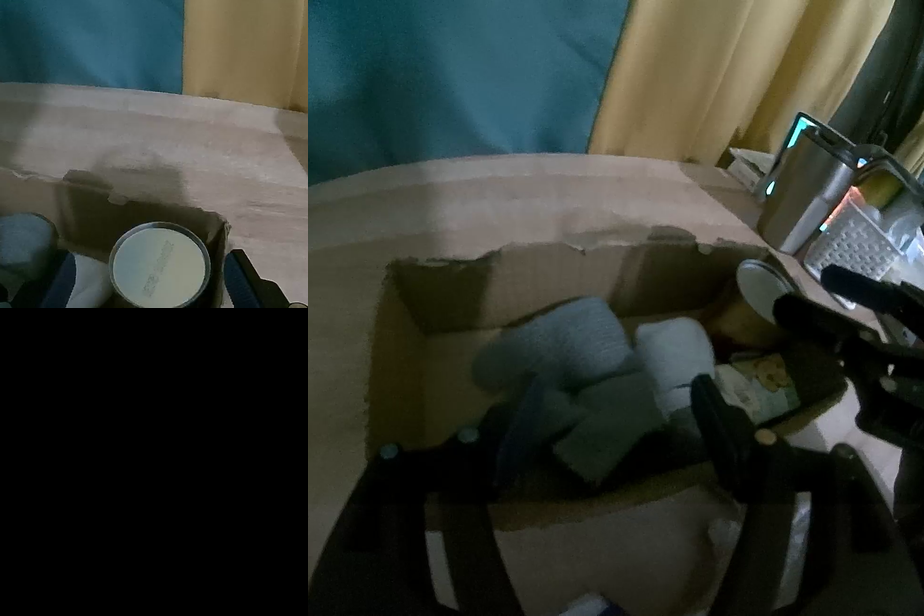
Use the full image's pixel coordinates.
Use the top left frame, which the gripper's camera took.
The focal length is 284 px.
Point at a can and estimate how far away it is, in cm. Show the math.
Position in the image: (159, 273)
Endpoints: (108, 267), (209, 267)
Size in the image = 209 - 108 = 101 px
True size ≈ 5.4 cm
Distance from the camera = focal length · true size / size in the image = 284 · 5.4 / 101 = 15.2 cm
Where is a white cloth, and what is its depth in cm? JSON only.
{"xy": [87, 294], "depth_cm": 16.7}
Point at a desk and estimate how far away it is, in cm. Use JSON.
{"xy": [108, 126], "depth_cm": 35.7}
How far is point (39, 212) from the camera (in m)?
0.21
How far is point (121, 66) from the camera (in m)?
0.41
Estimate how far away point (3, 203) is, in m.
0.22
